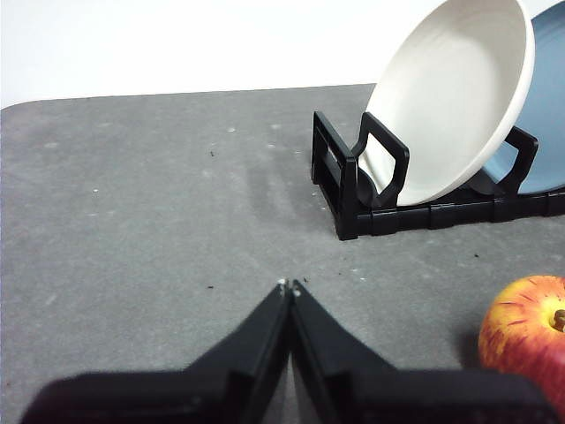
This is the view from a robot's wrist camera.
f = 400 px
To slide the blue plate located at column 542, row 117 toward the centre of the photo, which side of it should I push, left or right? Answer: Right.
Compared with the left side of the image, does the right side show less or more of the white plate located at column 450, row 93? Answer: More.
